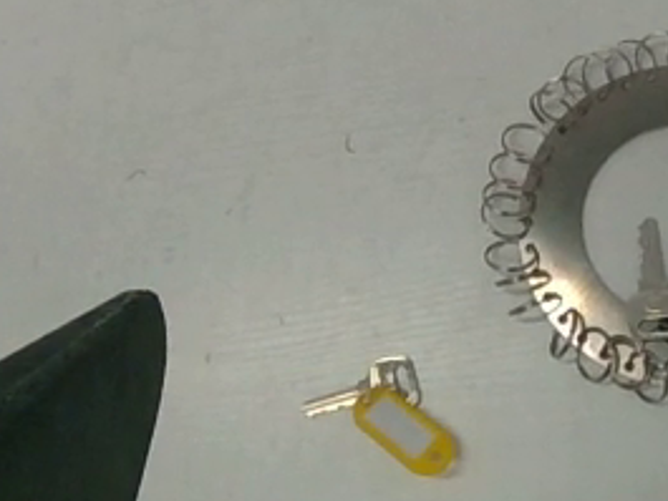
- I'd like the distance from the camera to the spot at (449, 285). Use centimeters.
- 43.8 cm.
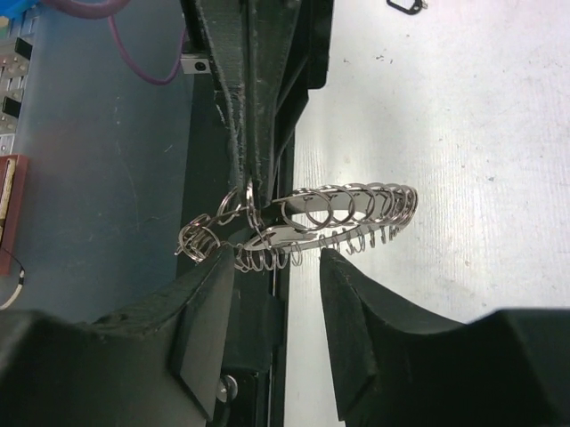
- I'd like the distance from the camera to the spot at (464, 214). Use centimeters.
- 37.2 cm.
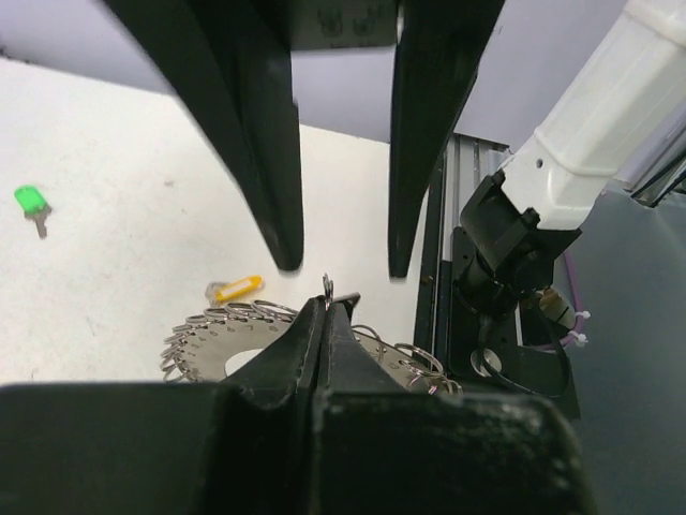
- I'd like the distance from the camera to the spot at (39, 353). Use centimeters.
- 36.1 cm.
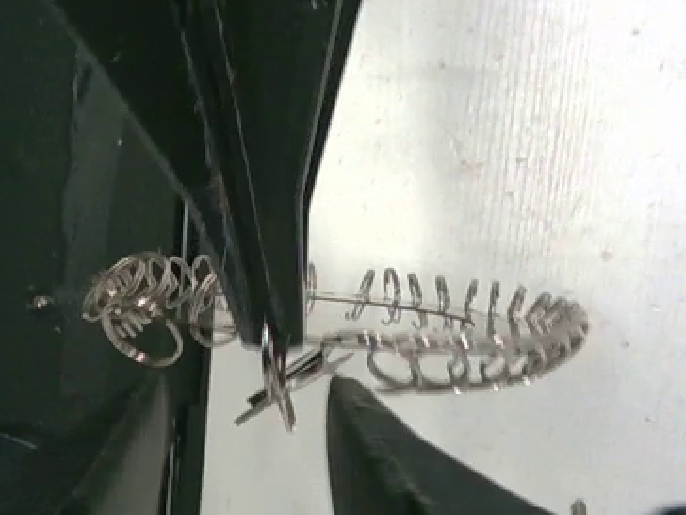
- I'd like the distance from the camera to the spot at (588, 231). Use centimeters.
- 37.3 cm.
